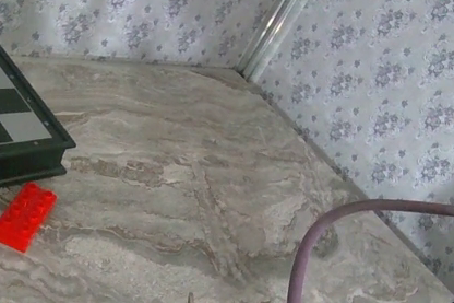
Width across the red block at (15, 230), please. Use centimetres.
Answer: 3.2cm
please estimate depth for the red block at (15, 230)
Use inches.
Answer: 14.5in
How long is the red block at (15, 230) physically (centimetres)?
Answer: 6.2cm
